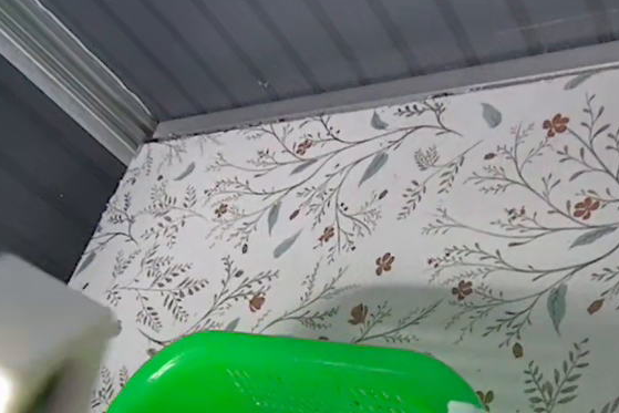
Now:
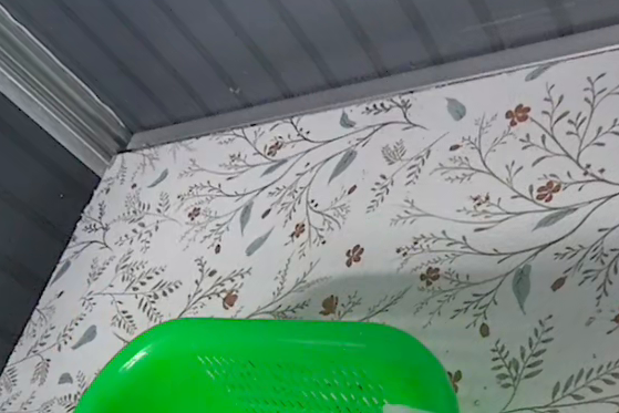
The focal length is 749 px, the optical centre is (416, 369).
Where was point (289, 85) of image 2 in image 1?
[319, 81]
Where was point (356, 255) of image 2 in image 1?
[386, 263]
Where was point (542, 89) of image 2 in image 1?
[581, 99]
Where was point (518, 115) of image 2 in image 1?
[556, 126]
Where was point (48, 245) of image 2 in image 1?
[72, 233]
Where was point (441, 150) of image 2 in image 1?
[475, 158]
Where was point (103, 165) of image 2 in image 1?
[129, 154]
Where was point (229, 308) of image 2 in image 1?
[256, 311]
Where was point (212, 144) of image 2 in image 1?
[239, 138]
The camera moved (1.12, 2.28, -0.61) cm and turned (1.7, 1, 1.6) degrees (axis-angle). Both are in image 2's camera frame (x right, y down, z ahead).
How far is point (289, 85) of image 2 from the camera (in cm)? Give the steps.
In image 1: (319, 81)
Lens distortion: small, but non-square pixels can throw off triangulation
Estimated depth ≈ 70.6 cm
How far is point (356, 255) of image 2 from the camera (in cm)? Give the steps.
In image 1: (386, 263)
Lens distortion: small, but non-square pixels can throw off triangulation
Estimated depth ≈ 53.8 cm
